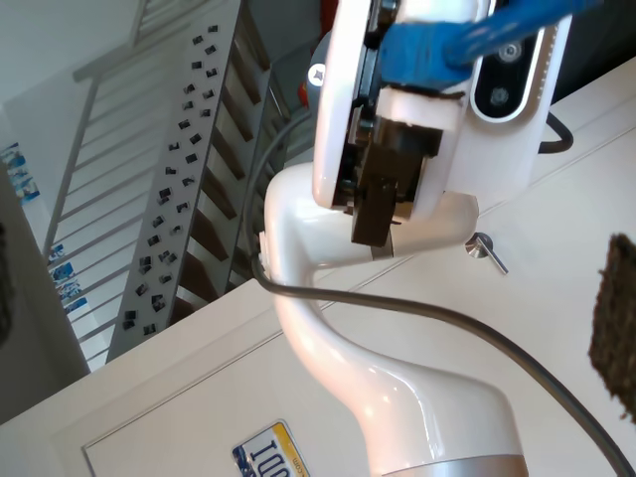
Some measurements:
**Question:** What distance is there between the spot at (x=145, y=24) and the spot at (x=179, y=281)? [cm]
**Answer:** 166

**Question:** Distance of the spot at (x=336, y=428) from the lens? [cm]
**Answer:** 140

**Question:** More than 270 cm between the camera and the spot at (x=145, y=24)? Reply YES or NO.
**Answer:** YES

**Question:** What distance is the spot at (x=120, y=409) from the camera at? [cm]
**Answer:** 151

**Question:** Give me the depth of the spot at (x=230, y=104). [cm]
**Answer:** 351

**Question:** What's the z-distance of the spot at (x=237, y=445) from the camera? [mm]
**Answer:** 1431

